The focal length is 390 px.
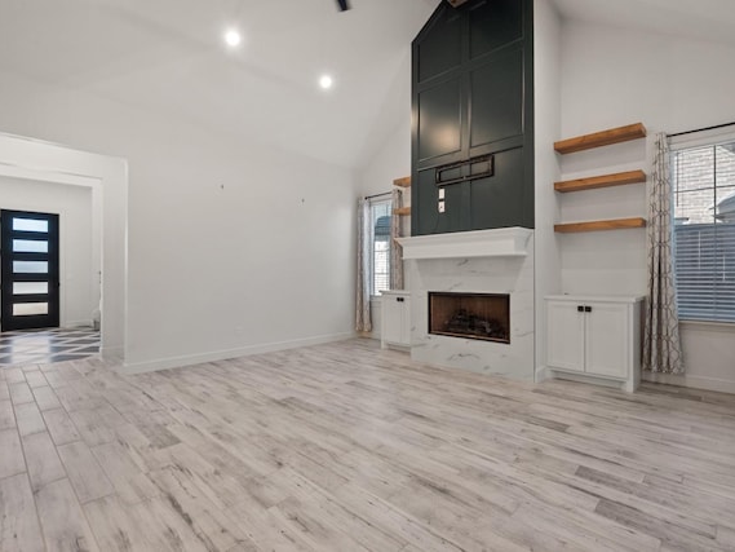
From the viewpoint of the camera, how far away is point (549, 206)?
4.35m

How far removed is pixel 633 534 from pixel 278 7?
4946 mm

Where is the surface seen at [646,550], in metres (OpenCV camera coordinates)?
(1.15, 1.13, 1.62)

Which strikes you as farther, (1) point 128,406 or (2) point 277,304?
(2) point 277,304

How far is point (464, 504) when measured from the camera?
1940mm

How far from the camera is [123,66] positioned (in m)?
4.00

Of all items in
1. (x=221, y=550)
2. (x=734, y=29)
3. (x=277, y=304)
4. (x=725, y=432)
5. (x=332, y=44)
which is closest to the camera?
(x=221, y=550)

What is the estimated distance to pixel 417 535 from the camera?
1.71 metres

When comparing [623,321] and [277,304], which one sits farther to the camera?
[277,304]

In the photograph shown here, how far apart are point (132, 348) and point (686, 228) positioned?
238 inches

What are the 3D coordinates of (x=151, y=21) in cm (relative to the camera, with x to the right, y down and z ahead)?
(-202, -238, 368)

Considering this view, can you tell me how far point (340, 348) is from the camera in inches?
234

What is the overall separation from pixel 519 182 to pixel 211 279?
12.9 ft

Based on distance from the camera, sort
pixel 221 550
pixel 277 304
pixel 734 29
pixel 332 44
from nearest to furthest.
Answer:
pixel 221 550 → pixel 734 29 → pixel 332 44 → pixel 277 304

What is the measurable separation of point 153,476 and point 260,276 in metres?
3.62

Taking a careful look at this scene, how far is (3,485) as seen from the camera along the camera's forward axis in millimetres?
2142

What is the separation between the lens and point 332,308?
6.58 meters

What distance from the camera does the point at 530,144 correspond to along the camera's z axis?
4071mm

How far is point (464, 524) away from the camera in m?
1.79

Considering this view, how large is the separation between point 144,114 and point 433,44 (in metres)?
3.61

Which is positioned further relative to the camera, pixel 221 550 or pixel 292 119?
pixel 292 119

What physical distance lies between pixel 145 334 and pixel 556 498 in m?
4.43

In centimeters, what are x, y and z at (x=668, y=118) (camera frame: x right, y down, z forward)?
(303, -159, 395)
